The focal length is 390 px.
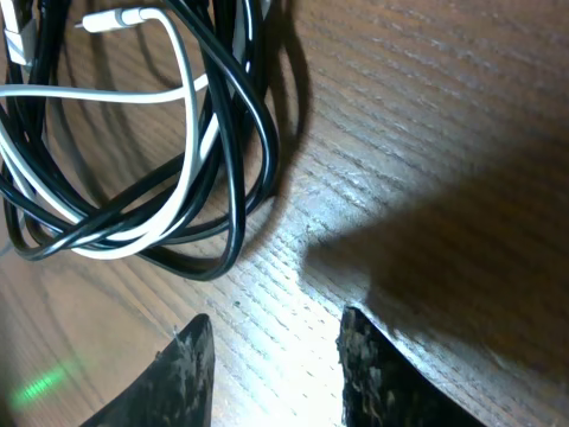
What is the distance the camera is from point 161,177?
116mm

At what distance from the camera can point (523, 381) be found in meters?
0.089

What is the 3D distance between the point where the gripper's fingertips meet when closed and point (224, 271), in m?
0.030

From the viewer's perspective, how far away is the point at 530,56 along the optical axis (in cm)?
7.6

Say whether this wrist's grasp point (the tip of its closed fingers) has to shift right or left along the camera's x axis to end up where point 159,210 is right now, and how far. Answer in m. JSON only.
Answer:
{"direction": "left", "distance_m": 0.032}

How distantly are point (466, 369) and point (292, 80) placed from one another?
0.278 feet

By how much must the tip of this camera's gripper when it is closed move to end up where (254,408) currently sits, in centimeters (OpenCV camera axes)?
(-0.6, 3.4, 4.0)

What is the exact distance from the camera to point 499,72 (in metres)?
0.080

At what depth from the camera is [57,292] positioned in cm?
19.2

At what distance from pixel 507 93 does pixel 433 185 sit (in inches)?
0.93

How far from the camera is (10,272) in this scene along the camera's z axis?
0.714 feet

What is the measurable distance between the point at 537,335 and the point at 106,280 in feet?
0.515

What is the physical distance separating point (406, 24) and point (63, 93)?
0.351 feet

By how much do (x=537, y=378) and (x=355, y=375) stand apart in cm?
4.2

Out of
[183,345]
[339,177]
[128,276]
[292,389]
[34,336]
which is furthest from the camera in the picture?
[34,336]

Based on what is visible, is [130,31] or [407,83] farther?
[130,31]

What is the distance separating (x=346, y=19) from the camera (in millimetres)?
92

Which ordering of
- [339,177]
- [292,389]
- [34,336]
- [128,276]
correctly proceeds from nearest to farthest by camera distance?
[339,177] < [292,389] < [128,276] < [34,336]

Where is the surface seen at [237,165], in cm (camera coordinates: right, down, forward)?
(-1.2, -1.3, 10.1)

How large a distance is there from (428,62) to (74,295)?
0.183 m

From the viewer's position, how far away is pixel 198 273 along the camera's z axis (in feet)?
0.420

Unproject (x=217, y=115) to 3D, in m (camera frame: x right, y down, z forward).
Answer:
(-0.017, -0.025, 0.097)

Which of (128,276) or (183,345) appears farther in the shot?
(128,276)

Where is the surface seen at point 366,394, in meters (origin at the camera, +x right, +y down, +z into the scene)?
(0.015, 0.034, 0.072)

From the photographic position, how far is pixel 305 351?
0.118 metres

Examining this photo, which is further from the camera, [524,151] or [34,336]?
[34,336]

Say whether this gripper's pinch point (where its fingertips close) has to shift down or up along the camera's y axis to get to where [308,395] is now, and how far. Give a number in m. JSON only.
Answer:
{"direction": "down", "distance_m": 0.023}
